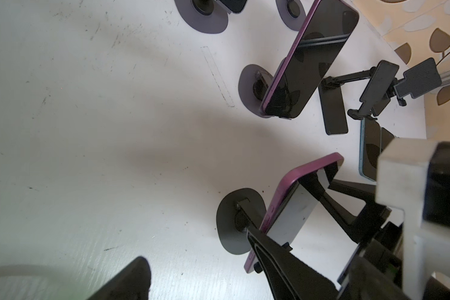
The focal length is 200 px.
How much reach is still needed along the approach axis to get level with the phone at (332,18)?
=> The axial distance from the jaws to the phone at (332,18) is 206 millimetres.
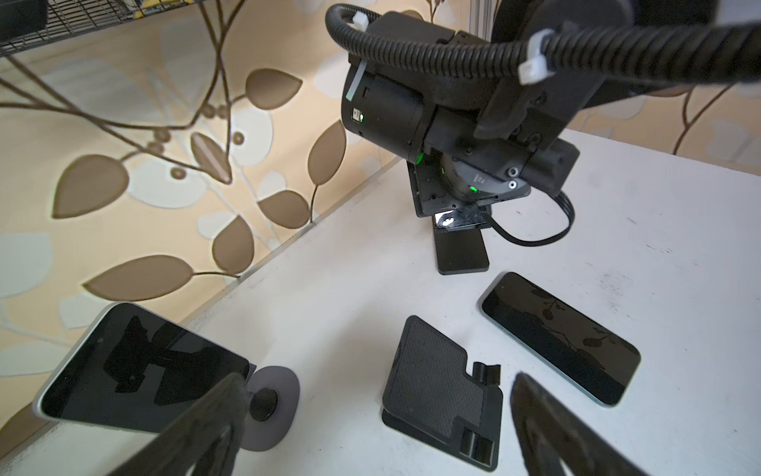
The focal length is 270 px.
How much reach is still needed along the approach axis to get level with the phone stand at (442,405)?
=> The axial distance from the jaws to the phone stand at (442,405) is 67 millimetres.
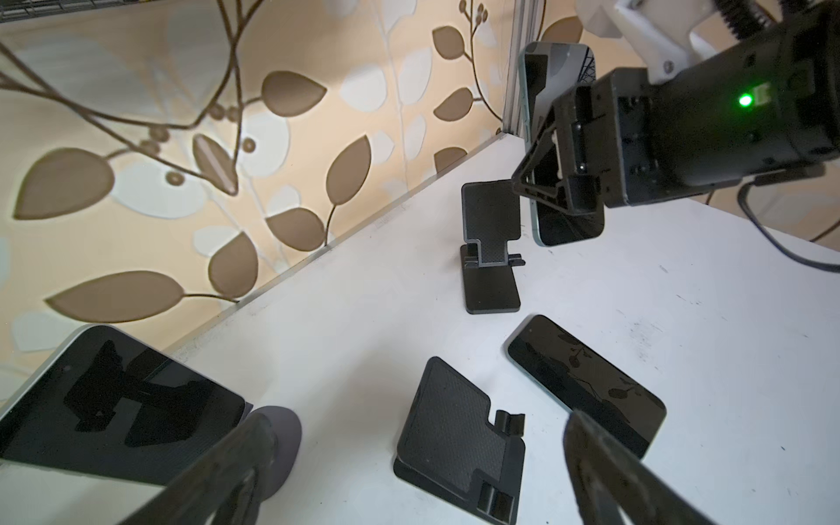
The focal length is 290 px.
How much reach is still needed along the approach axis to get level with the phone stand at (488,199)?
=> The axial distance from the jaws to the phone stand at (488,199) is 281 millimetres.
